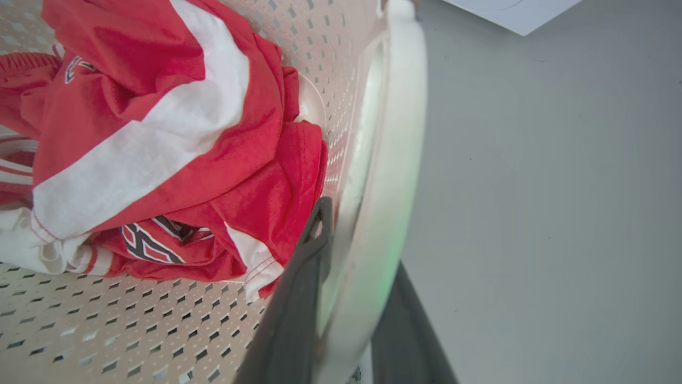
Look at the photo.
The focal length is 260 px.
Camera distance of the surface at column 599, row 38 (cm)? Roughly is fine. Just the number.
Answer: 40
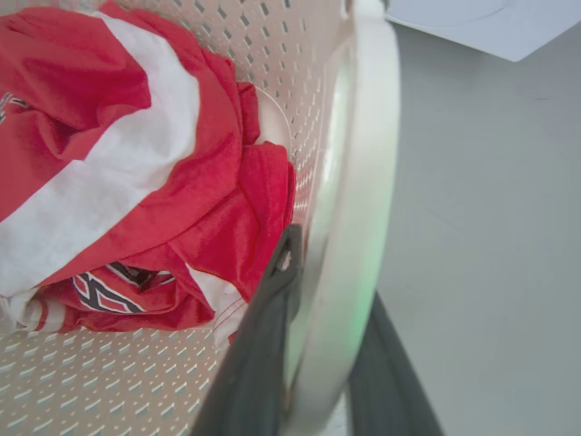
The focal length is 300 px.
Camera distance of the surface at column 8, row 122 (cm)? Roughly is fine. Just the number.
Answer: 15
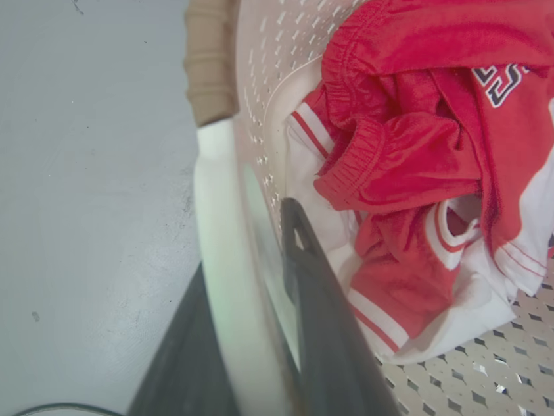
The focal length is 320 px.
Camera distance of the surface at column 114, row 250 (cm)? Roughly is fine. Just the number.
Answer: 43
